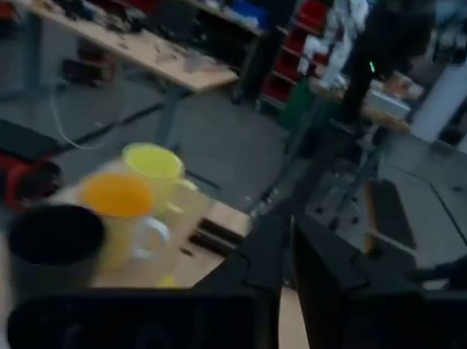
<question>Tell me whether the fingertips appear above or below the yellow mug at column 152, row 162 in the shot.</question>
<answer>below</answer>
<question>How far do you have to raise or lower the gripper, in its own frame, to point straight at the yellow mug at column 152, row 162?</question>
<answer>down 0.097 m</answer>
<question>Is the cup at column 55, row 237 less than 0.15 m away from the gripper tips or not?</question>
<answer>no</answer>
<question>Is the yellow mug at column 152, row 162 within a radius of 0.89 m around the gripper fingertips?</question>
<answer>yes</answer>
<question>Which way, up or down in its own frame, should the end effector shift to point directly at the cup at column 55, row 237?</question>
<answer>down</answer>
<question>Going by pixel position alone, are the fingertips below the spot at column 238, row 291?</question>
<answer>no</answer>
